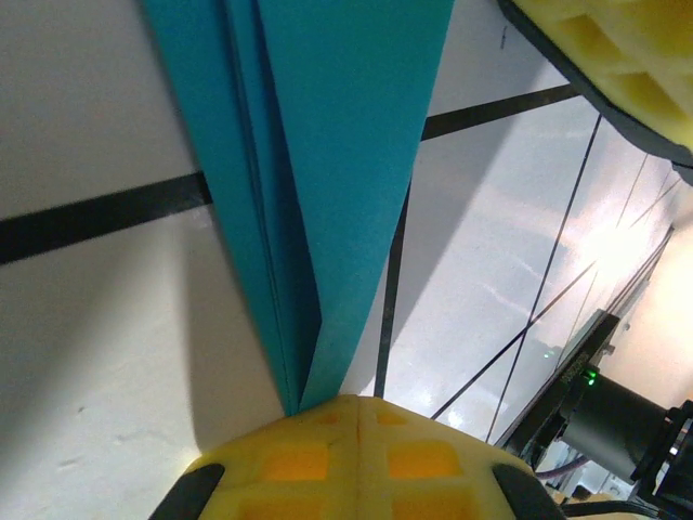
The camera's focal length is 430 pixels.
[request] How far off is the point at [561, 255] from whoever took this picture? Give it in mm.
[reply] 175mm.
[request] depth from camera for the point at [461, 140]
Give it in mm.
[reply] 82mm.
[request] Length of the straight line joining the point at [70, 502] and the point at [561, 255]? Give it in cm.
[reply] 18cm.
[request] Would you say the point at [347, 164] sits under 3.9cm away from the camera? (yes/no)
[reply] No.
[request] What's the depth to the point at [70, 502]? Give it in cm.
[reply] 5cm.
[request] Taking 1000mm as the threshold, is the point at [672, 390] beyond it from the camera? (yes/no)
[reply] No.
